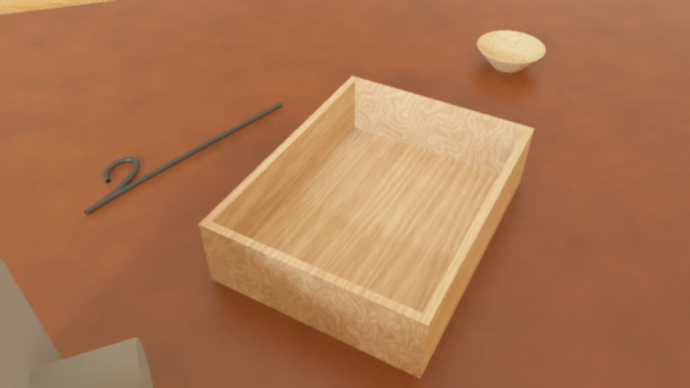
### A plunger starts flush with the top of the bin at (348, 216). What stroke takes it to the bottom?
About 5.7 cm.

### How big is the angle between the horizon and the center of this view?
About 42°.

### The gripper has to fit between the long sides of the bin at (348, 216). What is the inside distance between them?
About 17.2 cm.

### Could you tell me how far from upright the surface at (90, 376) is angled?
About 75°.

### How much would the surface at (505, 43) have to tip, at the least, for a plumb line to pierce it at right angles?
About 48°.

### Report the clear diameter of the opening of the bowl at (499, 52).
About 7.9 cm.

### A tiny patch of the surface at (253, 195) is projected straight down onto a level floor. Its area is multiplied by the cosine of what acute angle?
About 90°.

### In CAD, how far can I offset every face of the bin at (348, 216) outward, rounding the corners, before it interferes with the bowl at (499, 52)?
About 17.0 cm.

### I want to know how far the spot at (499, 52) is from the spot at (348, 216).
About 35.3 cm.

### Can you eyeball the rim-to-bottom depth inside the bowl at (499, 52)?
About 1.9 cm.

